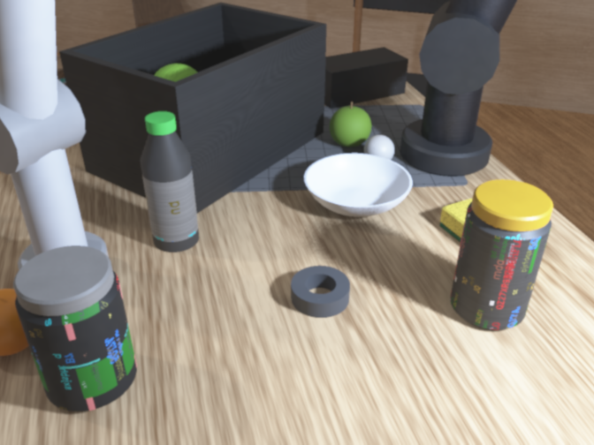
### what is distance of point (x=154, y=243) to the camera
The distance between the lens and point (x=154, y=243) is 69.8 cm.

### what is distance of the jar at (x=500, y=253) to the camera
The distance between the lens and the jar at (x=500, y=253) is 52.9 cm.

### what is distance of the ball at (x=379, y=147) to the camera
The distance between the lens and the ball at (x=379, y=147) is 83.3 cm.

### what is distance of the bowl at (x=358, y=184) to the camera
The distance between the lens and the bowl at (x=358, y=184) is 80.7 cm.

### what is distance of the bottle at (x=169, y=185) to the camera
The distance between the lens and the bottle at (x=169, y=185) is 64.0 cm.

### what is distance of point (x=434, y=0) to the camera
The distance between the lens and point (x=434, y=0) is 206.1 cm.

